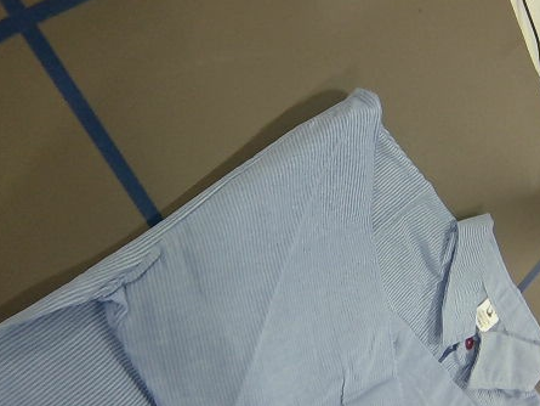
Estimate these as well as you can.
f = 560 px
- Depth-wise, how much farther is pixel [518, 353] than pixel [381, 4]? No need to be exact.
- 7 centimeters
- Depth-wise, how much farther is pixel [270, 174] than pixel [152, 297]? No need to be exact.
- 5 centimeters
- Depth-wise, how much farther is pixel [452, 355] than pixel [246, 400]? No need to be exact.
- 12 centimeters
- How far is pixel [340, 396] from where the picture was taken? No need to be exact.
- 42 centimeters
